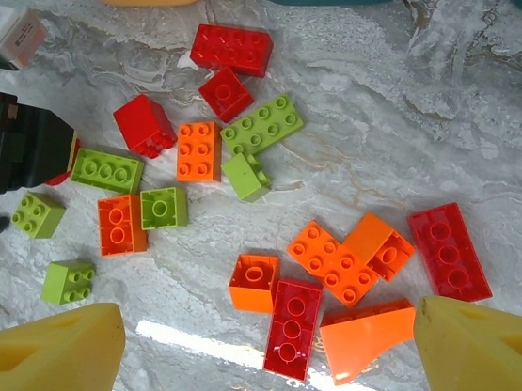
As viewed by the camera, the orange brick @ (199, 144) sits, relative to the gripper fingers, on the left.
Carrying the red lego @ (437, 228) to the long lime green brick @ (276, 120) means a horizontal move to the left in the frame.
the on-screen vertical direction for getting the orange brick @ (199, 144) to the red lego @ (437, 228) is down
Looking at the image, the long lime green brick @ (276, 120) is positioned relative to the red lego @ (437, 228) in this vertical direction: up.
